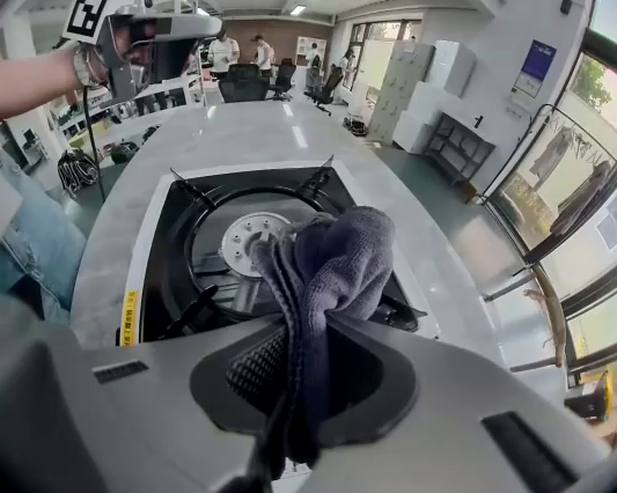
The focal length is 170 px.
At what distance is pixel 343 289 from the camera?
0.293 ft

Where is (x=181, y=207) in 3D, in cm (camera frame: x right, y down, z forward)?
(-13.5, -3.9, 16.0)

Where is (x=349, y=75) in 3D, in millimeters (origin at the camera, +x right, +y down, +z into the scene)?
(1107, -4606, 3449)

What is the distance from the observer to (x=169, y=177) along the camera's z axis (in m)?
0.181

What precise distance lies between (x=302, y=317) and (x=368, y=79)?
4.899 m

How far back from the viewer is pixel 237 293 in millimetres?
128

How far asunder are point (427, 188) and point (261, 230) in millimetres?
2126

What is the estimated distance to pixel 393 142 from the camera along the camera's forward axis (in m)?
2.383

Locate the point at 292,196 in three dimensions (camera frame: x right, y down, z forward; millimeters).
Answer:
(-17, -53, 181)

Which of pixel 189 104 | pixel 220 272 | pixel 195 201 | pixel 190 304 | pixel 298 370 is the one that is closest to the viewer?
pixel 298 370

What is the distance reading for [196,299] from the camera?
0.116 meters

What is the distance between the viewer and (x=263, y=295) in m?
0.133

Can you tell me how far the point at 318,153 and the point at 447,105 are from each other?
249.0 centimetres

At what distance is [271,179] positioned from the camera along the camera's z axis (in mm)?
188

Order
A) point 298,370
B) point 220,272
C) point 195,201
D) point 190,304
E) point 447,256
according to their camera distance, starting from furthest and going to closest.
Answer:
1. point 447,256
2. point 195,201
3. point 220,272
4. point 190,304
5. point 298,370

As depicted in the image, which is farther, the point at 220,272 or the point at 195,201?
the point at 195,201

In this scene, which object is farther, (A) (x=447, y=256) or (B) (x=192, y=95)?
(B) (x=192, y=95)

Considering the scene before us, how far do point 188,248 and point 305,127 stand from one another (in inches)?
20.37

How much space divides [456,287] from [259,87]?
2.097 m

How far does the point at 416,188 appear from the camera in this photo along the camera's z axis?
5.340 ft

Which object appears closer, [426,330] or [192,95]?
[426,330]

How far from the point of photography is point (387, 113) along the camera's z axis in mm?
2334

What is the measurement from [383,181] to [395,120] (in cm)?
284.2
